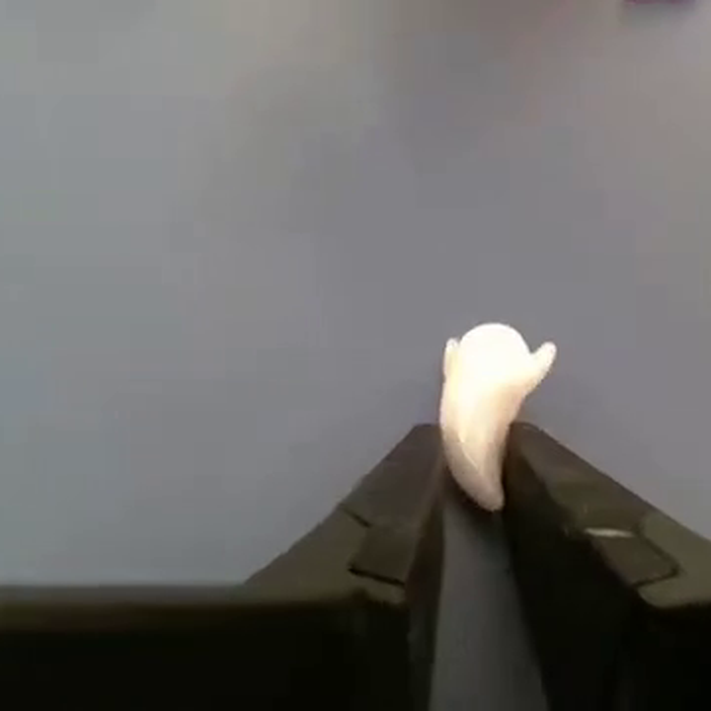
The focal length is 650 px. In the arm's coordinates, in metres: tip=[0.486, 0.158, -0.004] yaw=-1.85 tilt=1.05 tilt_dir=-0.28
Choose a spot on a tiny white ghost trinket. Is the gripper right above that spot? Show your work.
Tiny white ghost trinket: pixel (490, 405)
Spot straight below the gripper: (475, 470)
Gap right in the picture ≈ 0.004 m
Gap up in the picture ≈ 0.009 m
Picture right, in the arm's axes = (cos(yaw), sin(yaw)) = (cos(-1.85), sin(-1.85)) = (-0.276, -0.961)
Picture up, in the arm's axes = (-sin(yaw), cos(yaw)) = (0.961, -0.276)
Move = gap right × picture right + gap up × picture up = 0.004 × (-0.276, -0.961) + 0.009 × (0.961, -0.276) = (0.008, -0.006) m
New position = tip + move = (0.486, 0.158) + (0.008, -0.006) = (0.494, 0.152) m
Distance to move = √(0.008² + (-0.006)²) = 0.010 m
Lined up (within 0.02 m)? 0.010 < 0.02, so yes
